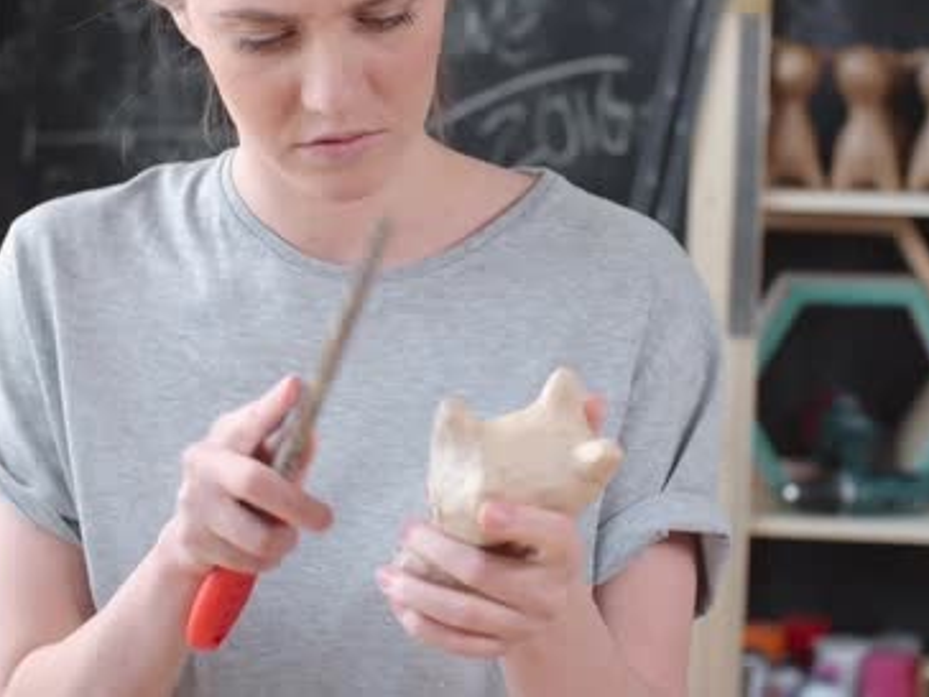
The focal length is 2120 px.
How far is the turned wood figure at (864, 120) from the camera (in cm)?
255.3
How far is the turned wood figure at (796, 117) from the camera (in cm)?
255.5
